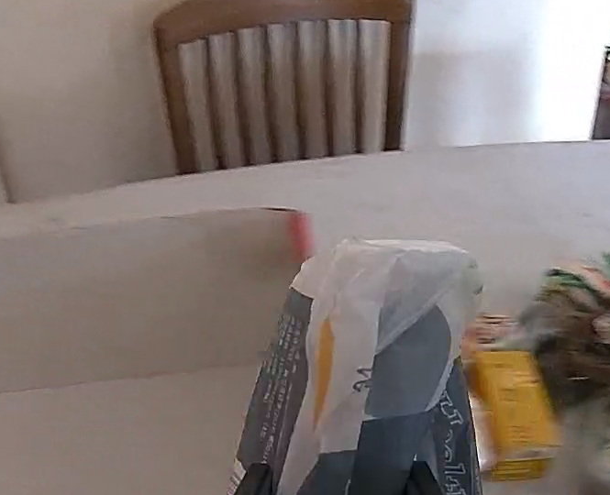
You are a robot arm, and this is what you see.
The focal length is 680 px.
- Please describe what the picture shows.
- The picture shows a white and dark grey printed package in front of a pale table holding a yellow carton and other items, with a slatted wooden chair behind it.
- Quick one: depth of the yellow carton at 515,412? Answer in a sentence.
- The estimated depth of the yellow carton at 515,412 from the camera is 34.7 centimetres.
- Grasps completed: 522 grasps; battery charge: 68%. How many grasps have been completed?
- 522 grasps.
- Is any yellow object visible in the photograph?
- Yes, a yellow object is visible in the photograph.
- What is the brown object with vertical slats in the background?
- The brown object with vertical slats is a wooden chair.
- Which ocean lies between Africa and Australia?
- The Indian Ocean lies between Africa and Australia.
